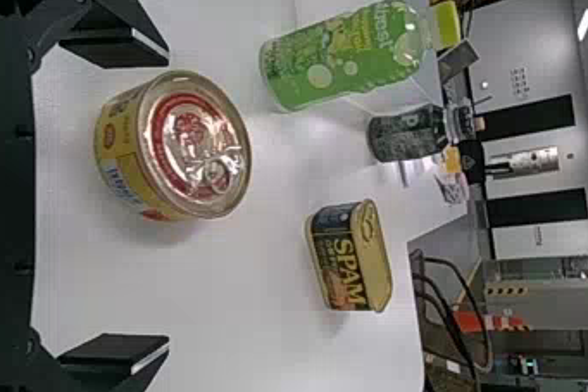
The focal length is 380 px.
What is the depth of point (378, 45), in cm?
26.5
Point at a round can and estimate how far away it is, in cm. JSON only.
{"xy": [193, 144], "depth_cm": 18.5}
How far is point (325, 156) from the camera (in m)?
0.39
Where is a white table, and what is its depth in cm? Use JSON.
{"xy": [237, 296], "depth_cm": 24.3}
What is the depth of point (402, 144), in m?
0.49
